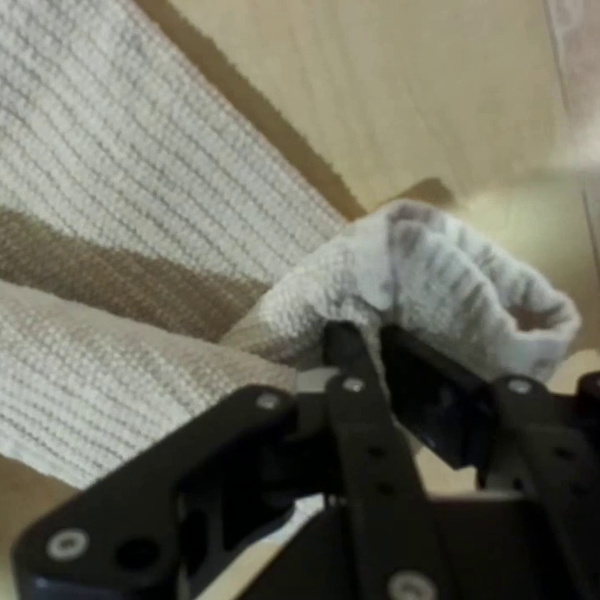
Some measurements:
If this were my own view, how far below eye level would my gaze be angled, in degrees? About 64 degrees
